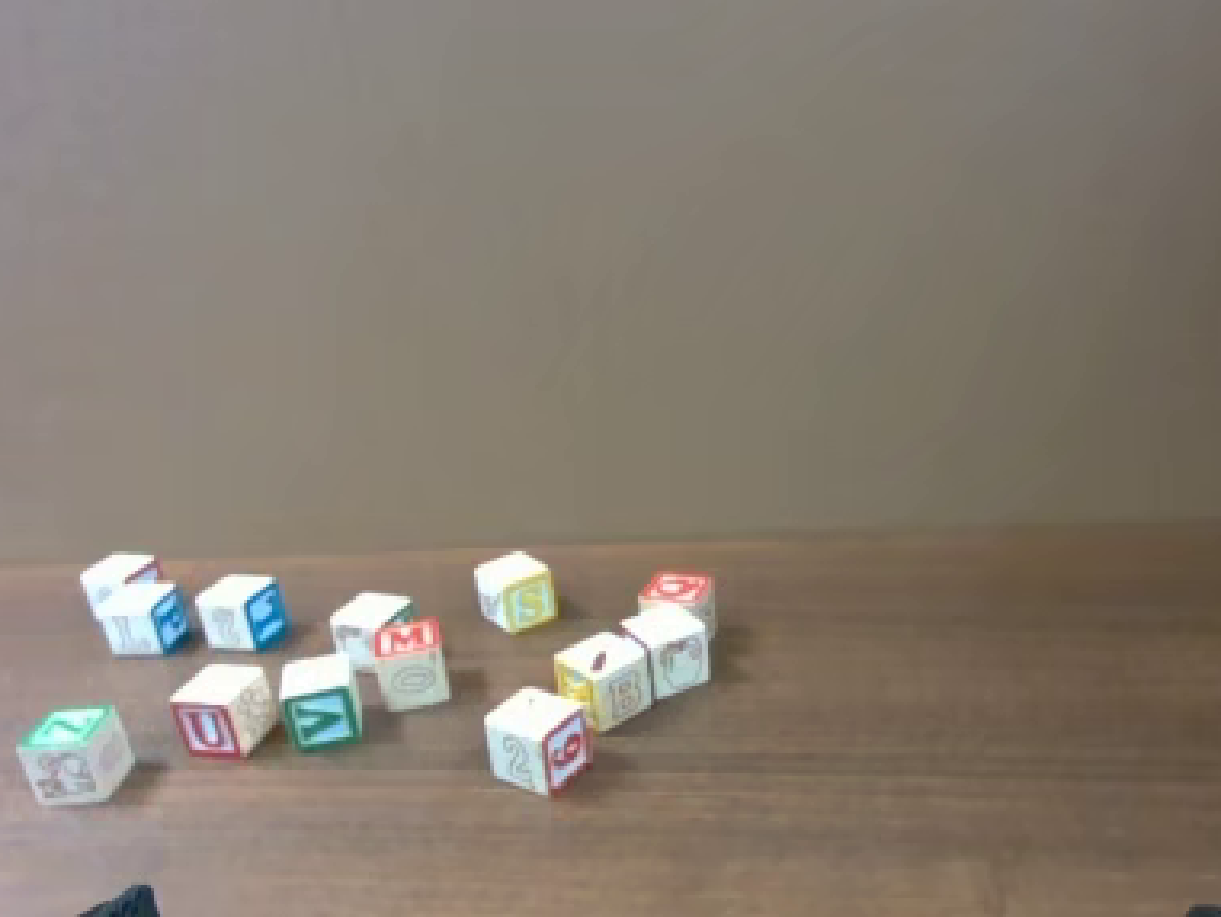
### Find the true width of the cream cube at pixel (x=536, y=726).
approximately 4.4 centimeters

